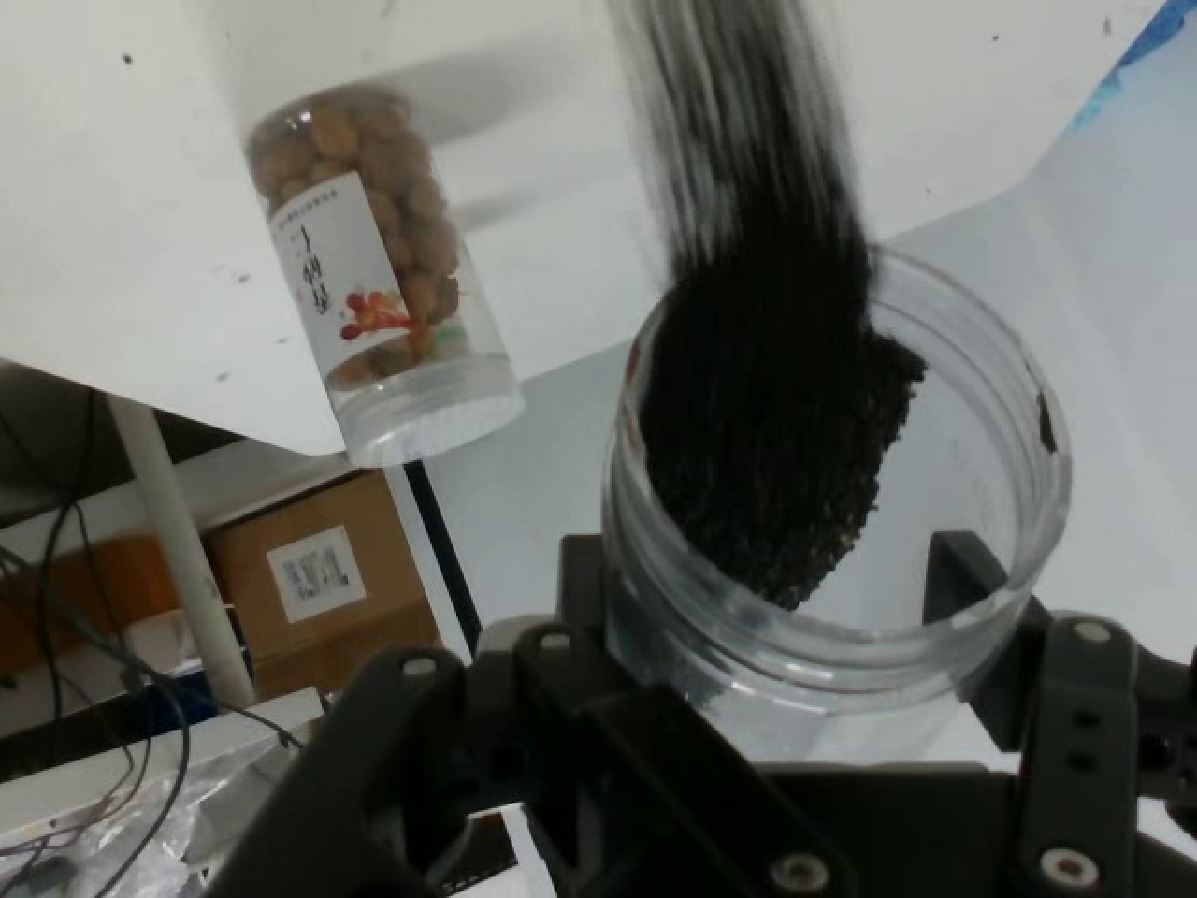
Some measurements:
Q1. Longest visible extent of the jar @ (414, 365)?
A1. ~5 inches.

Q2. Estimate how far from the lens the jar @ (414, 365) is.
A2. ~15 inches.

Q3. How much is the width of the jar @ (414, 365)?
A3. ~2 inches.

